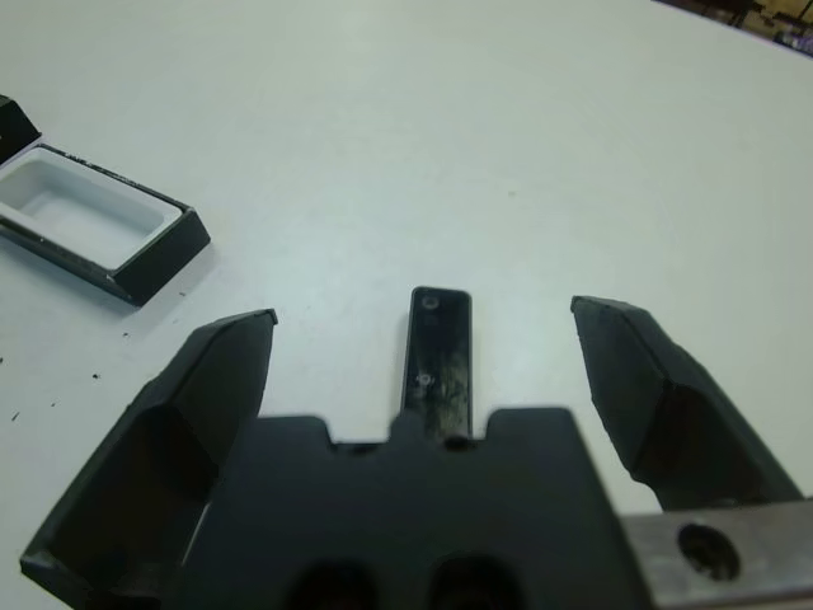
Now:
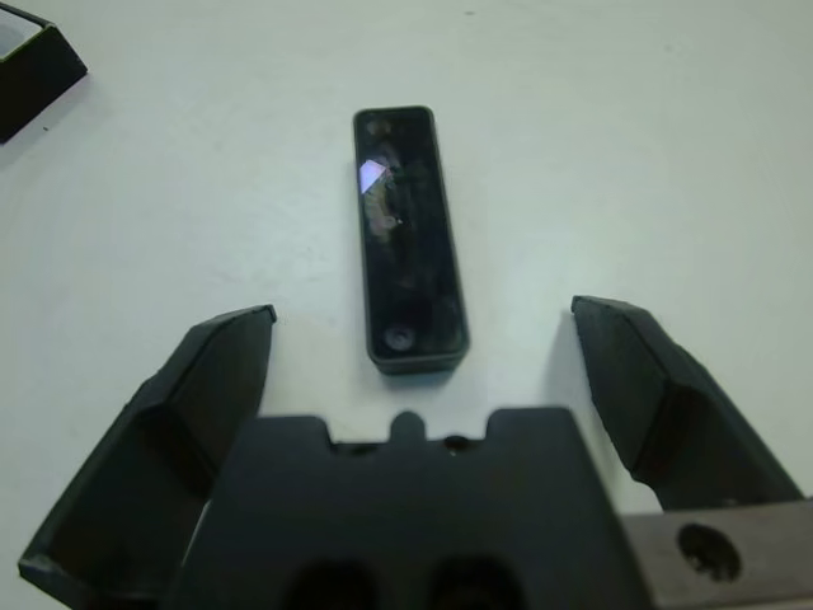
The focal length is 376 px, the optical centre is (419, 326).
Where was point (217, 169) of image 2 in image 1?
[346, 332]
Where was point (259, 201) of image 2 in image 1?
[385, 358]
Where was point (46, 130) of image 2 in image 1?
[182, 295]
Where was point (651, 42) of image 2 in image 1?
[636, 216]
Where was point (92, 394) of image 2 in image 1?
hidden
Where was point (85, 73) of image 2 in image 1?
[209, 241]
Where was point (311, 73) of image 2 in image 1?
[401, 247]
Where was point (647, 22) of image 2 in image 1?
[630, 199]
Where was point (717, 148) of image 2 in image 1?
[699, 299]
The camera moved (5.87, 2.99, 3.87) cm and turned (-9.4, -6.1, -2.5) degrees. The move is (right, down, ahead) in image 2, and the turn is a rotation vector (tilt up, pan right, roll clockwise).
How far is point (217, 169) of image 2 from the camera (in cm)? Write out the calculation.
Same point in image 1: (346, 332)
Lens distortion: small
Without the rotation = (346, 332) rotated by (9.4, 6.1, 2.5) degrees = (387, 268)
Parallax in x = 387 - 217 = 170 px
Pixels from centre = 387 - 419 = -32 px
Depth = (focal length · move right - pixels from centre · move ahead) / parallax = (376 · 5.87 - (-32) · 3.87) / 170 = (2207.12 - (-123.84)) / 170 = 2330.96 / 170 = 13.7 cm
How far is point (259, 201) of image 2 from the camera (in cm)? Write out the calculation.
Same point in image 1: (385, 358)
Lens distortion: small
Without the rotation = (385, 358) rotated by (9.4, 6.1, 2.5) degrees = (425, 295)
Parallax in x = 425 - 259 = 166 px
Pixels from centre = 425 - 419 = 6 px
Depth = (focal length · move right - pixels from centre · move ahead) / parallax = (376 · 5.87 - 6 · 3.87) / 166 = (2207.12 - 23.22) / 166 = 2183.9 / 166 = 13.2 cm
